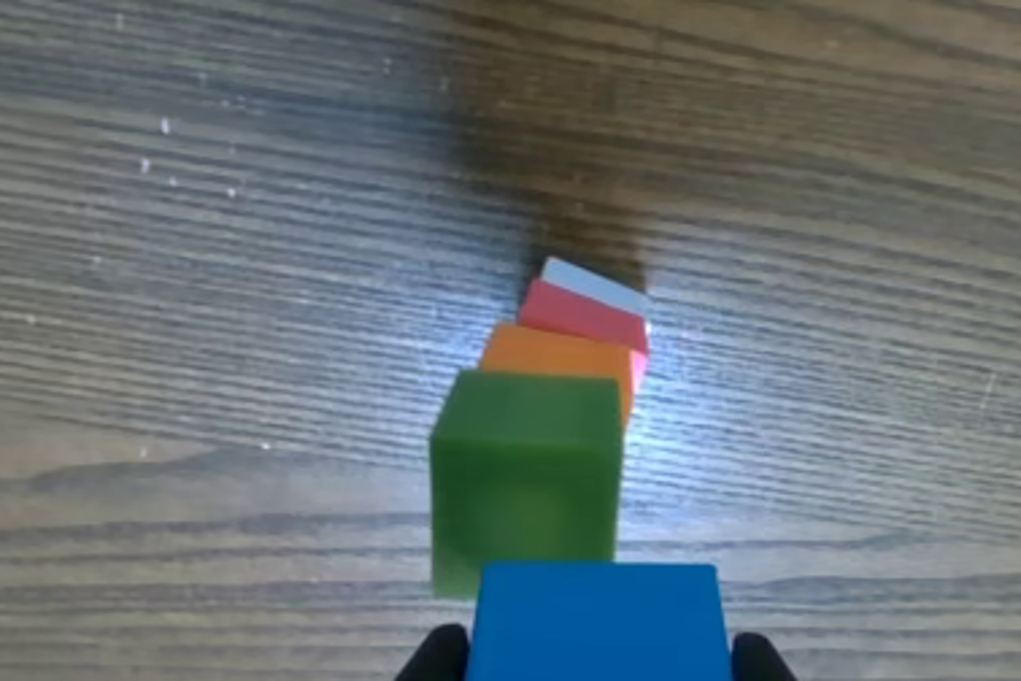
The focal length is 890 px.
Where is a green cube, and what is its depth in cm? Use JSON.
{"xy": [528, 428], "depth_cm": 12.6}
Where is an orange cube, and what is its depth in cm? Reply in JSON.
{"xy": [522, 349], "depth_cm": 15.6}
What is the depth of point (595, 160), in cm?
20.5
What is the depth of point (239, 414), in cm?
22.9
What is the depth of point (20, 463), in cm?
23.5
